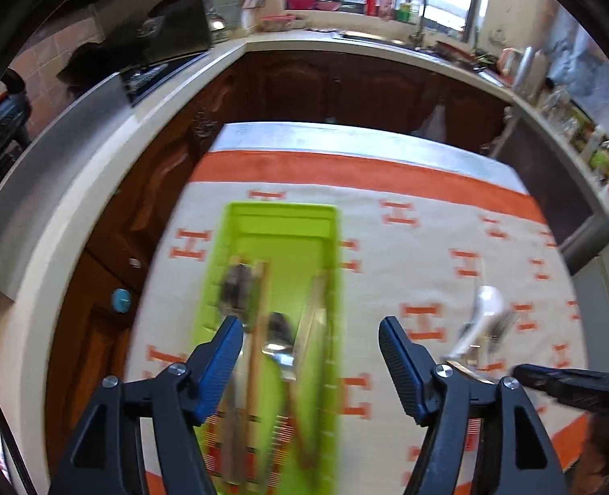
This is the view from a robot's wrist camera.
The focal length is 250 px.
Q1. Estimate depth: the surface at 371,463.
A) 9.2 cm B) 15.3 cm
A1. B)

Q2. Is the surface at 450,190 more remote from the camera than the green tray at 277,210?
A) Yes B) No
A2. A)

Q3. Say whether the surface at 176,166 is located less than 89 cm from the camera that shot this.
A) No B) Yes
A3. B)

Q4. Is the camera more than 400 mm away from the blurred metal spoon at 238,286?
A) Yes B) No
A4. B)

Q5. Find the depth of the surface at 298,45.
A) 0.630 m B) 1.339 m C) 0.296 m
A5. A)

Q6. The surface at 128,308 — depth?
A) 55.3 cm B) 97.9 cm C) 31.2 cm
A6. C)

